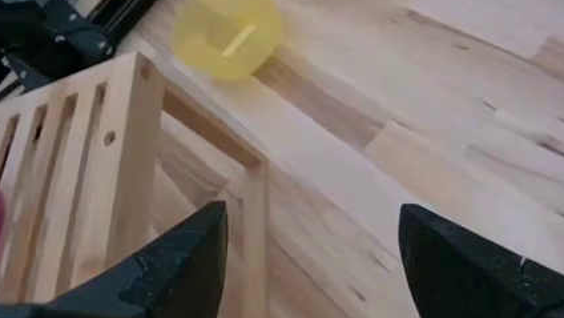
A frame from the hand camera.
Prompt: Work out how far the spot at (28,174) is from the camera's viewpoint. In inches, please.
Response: 10.2

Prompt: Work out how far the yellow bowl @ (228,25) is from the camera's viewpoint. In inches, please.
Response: 19.2

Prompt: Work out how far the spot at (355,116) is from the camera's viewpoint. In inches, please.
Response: 14.9

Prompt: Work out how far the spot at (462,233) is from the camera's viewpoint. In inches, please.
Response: 3.4

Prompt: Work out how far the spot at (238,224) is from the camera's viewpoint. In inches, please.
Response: 15.3

